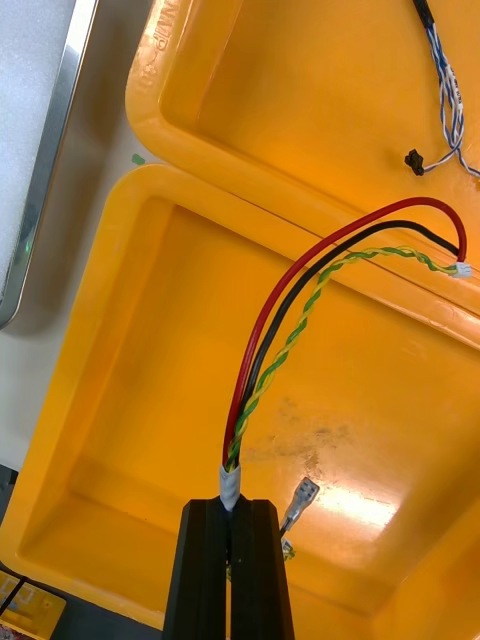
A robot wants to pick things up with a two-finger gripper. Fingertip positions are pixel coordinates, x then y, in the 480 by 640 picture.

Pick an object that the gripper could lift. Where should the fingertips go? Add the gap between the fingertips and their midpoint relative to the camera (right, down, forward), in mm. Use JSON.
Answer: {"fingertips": [[321, 176], [355, 313]], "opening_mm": 64, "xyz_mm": [48, -32, 178]}

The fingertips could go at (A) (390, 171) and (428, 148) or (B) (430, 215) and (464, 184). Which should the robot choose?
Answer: A

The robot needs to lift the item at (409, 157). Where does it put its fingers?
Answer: [[392, 178], [429, 147]]

